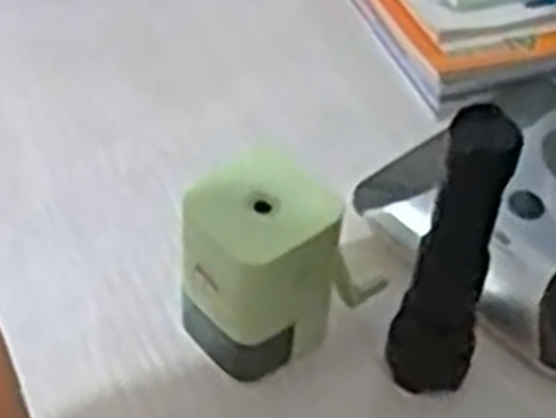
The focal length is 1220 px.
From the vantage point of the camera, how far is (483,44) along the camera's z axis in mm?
788

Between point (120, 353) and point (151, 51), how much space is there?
0.24m

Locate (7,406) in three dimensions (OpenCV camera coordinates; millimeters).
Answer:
(-87, 64, 394)

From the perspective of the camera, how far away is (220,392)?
0.65 metres

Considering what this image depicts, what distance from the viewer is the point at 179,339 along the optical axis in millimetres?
664

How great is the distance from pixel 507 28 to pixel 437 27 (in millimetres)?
43

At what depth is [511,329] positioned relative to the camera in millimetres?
675

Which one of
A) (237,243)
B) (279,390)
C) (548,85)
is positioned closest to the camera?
(237,243)

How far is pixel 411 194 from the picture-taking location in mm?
715

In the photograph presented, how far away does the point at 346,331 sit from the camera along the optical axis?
2.217 feet

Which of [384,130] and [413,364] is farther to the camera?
[384,130]

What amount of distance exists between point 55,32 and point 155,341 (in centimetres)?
25.9

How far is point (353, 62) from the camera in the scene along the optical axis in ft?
2.66

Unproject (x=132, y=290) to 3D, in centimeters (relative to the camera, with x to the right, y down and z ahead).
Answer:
(-8.2, 4.6, 68.8)

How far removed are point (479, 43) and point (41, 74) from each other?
0.923 ft

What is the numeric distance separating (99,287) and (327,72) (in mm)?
219

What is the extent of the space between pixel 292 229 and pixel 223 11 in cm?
29.4

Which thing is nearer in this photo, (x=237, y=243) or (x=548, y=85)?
(x=237, y=243)

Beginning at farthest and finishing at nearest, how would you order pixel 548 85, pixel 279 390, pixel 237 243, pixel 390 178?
pixel 548 85 > pixel 390 178 > pixel 279 390 > pixel 237 243

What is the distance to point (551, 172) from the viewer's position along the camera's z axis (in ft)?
2.36

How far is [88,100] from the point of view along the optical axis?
783mm

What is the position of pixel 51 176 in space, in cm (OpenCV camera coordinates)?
(-13.8, -2.0, 74.1)

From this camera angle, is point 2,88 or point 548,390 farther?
point 2,88
